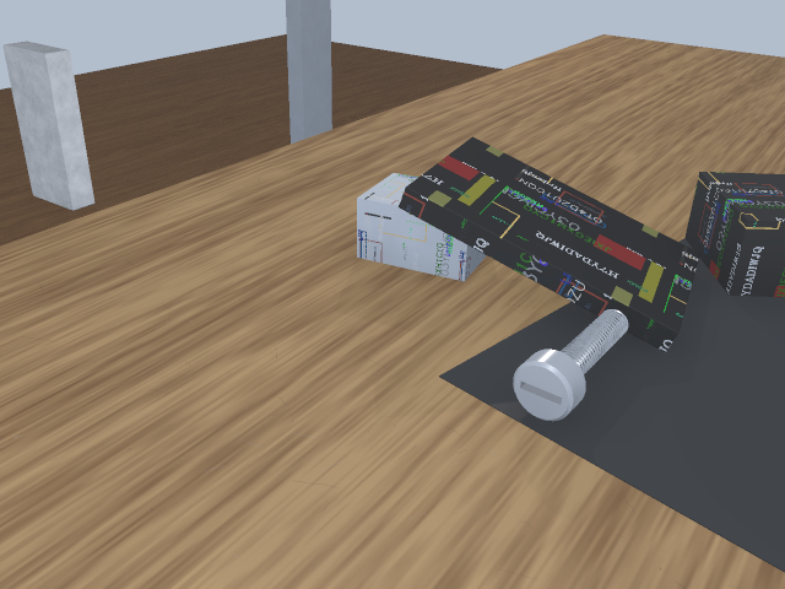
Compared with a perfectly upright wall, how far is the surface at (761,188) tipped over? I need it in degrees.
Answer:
90
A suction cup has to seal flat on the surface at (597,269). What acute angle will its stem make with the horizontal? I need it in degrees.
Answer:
72
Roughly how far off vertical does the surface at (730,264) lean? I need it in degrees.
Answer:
1
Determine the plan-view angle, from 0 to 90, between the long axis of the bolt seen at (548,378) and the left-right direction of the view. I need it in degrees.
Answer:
53
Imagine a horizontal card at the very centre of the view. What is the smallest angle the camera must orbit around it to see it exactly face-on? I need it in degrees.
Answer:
62
